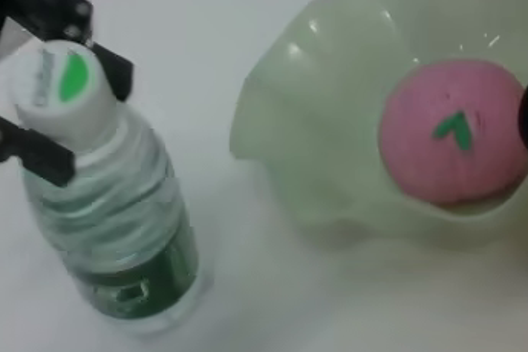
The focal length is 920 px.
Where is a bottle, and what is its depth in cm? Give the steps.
Location: (118, 227)
Edges: (33, 208), (168, 160)
Span in the image = √((168 - 33)² + (208 - 160)²) = 143 px
Real span ≈ 6.0 cm
Distance = focal length · real span / span in the image = 920 · 6.0 / 143 = 38.6 cm
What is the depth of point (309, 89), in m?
0.49
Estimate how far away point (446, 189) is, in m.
0.40
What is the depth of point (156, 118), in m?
0.61
